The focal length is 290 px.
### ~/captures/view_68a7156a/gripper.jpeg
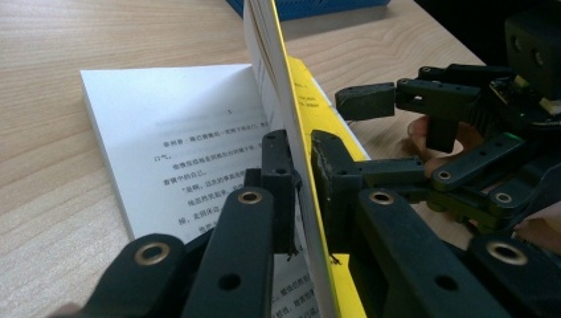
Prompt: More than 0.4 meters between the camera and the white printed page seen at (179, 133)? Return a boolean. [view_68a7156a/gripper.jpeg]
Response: false

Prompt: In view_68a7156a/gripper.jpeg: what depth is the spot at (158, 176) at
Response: about 0.141 meters

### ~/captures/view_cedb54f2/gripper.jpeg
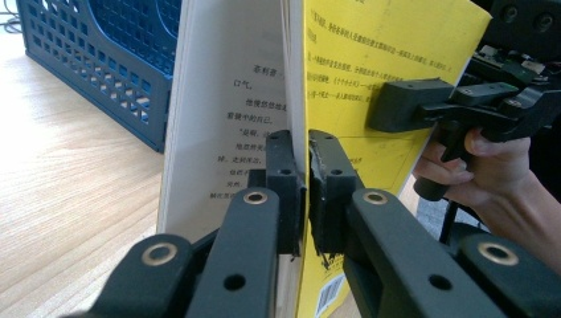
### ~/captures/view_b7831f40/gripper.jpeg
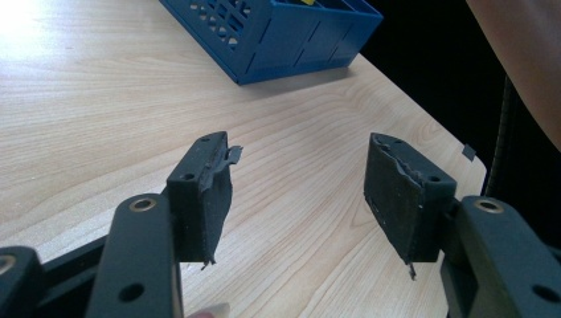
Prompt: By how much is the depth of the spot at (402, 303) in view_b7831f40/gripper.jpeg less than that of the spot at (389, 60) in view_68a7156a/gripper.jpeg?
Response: 0.092 meters

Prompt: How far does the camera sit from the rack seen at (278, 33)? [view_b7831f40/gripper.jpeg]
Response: about 0.277 meters

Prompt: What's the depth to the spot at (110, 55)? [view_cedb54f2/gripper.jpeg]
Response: about 0.295 meters

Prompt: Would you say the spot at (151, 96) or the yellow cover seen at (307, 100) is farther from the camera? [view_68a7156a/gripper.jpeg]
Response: the yellow cover seen at (307, 100)

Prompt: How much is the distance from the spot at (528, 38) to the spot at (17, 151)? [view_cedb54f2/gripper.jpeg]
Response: about 0.388 meters

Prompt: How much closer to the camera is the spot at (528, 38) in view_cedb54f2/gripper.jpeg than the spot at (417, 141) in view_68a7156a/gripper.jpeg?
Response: 0.058 meters

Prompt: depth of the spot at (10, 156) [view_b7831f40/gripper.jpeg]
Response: about 0.159 meters

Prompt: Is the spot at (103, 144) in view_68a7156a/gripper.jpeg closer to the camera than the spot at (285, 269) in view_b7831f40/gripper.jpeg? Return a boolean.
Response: true

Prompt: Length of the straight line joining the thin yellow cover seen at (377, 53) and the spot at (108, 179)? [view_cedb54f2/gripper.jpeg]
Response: about 0.250 meters

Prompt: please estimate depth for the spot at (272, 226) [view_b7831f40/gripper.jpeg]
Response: about 0.207 meters

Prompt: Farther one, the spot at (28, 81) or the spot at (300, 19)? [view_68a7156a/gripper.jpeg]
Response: the spot at (300, 19)

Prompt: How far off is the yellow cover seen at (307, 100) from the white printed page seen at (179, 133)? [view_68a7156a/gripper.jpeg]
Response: about 0.088 meters

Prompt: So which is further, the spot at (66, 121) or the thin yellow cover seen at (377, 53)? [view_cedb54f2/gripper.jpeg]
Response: the spot at (66, 121)

